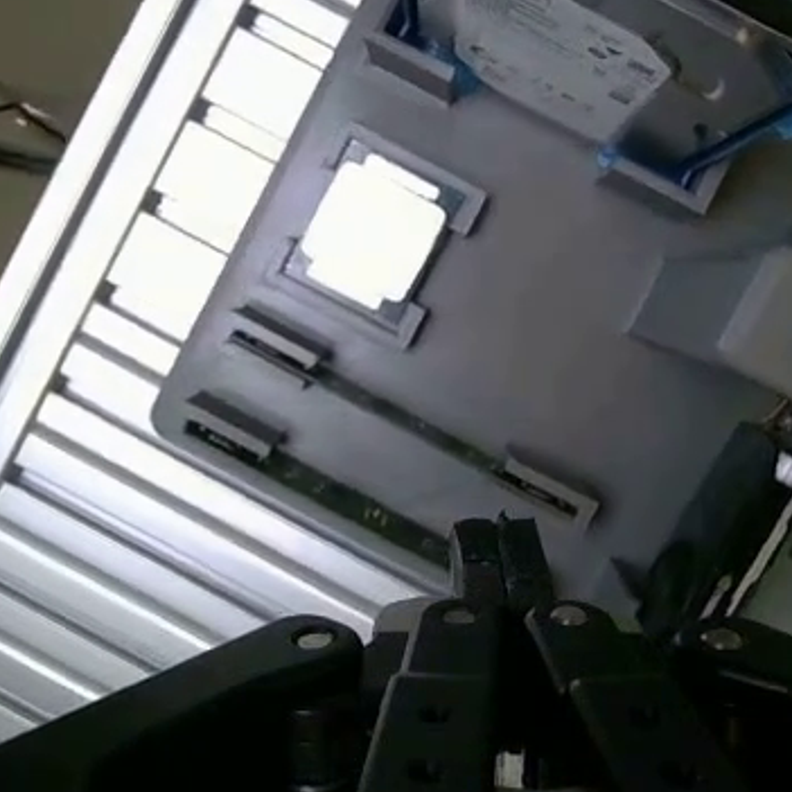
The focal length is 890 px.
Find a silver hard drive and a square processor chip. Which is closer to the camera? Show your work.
Silver hard drive: at (608, 28), depth ≈ 20.9 cm
Square processor chip: at (371, 233), depth ≈ 31.3 cm
Compare the depths: 20.9 < 31.3
Answer: silver hard drive
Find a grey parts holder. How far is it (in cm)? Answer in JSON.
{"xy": [608, 405], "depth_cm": 32.6}
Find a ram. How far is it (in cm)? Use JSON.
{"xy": [384, 418], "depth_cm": 31.8}
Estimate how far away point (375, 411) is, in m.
0.32
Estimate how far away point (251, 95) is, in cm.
33.5
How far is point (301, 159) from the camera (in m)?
0.33
